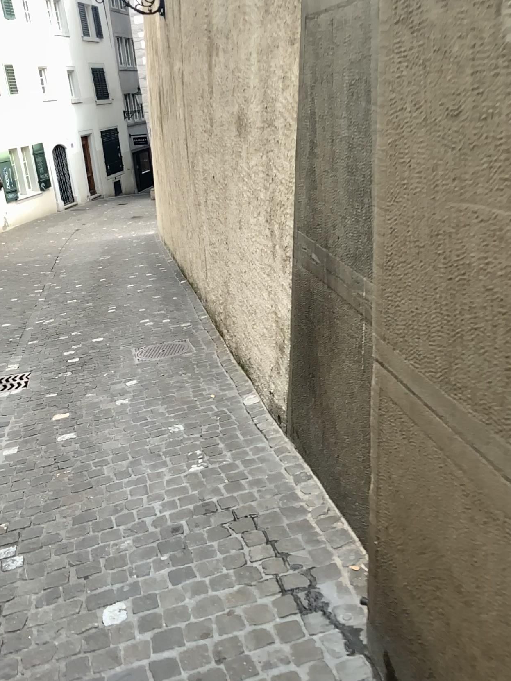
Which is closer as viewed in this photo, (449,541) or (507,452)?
(507,452)

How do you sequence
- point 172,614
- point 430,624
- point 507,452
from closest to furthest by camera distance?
1. point 507,452
2. point 430,624
3. point 172,614

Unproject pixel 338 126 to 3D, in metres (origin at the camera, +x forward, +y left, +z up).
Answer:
(2.01, -0.26, 0.66)

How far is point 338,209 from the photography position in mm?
2143

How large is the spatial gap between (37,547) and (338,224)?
184cm

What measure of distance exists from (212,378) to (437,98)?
3692mm

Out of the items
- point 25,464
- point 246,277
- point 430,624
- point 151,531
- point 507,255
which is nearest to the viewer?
point 507,255

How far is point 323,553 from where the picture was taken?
246 cm

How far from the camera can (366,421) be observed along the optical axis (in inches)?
88.0

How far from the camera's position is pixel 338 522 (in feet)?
8.61

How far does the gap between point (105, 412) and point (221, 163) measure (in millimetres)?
1926

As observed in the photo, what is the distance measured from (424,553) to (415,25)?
110cm

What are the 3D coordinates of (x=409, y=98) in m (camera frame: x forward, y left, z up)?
(1.25, -0.29, 0.46)

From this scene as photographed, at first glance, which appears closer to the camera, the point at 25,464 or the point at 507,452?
the point at 507,452

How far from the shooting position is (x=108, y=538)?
2.77 meters

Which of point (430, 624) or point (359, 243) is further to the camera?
point (359, 243)

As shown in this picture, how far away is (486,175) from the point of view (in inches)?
40.3

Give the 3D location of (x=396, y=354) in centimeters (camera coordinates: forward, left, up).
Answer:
(149, -32, -3)

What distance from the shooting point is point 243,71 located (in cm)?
365

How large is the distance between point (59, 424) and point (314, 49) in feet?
9.53

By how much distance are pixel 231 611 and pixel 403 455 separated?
105cm

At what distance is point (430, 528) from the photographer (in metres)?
1.42

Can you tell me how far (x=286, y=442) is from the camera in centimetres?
344
